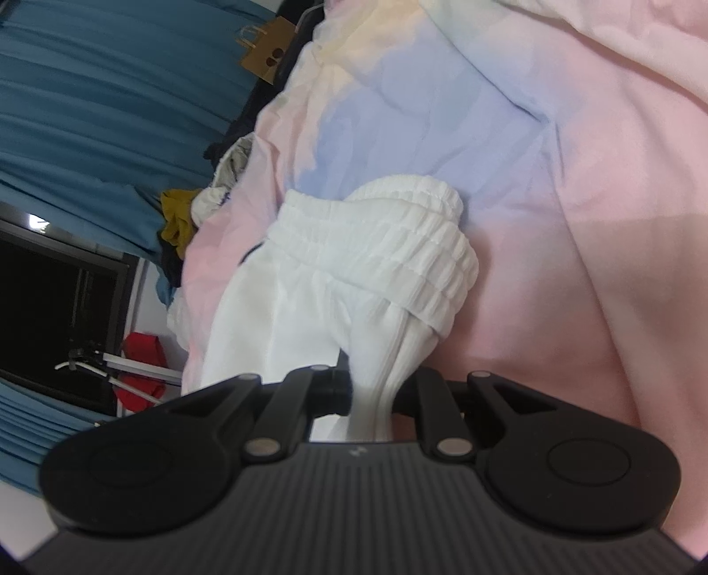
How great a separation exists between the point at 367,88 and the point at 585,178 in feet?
0.786

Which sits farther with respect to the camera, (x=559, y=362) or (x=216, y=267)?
(x=216, y=267)

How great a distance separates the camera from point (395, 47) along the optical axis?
0.860 ft

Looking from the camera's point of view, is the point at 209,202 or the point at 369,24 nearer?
the point at 369,24

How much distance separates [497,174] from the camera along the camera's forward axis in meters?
0.160

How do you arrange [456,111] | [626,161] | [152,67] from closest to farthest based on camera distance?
[626,161] → [456,111] → [152,67]

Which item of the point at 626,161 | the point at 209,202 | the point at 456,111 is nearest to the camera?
the point at 626,161

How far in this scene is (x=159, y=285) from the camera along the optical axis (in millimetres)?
1259

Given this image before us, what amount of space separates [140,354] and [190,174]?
897mm

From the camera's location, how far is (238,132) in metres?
1.220

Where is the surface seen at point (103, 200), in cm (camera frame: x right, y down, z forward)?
(-115.3, -34.4, 111.7)

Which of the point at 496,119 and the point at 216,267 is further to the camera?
the point at 216,267

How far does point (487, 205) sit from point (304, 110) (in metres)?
0.323

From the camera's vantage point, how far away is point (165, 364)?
55.51 inches

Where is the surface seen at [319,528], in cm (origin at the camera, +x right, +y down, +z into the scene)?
(-0.6, 3.8, 3.9)

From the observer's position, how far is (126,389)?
43.78 inches

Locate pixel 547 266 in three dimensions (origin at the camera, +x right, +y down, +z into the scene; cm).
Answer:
(8.0, -0.5, 12.5)

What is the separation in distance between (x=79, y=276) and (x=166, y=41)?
1.296 meters

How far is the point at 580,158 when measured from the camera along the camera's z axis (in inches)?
4.77

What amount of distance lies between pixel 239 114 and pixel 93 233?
88.2 centimetres

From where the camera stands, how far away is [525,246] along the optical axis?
135 millimetres

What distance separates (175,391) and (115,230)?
0.813m

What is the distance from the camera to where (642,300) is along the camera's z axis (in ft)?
0.293
